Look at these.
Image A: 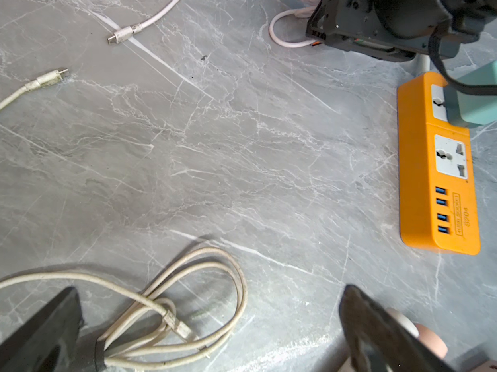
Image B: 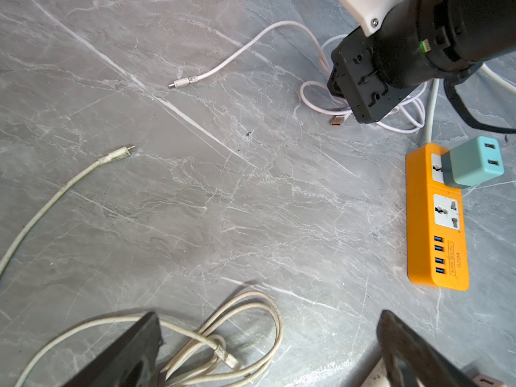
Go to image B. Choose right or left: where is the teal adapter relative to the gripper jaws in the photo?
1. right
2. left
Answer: 1.
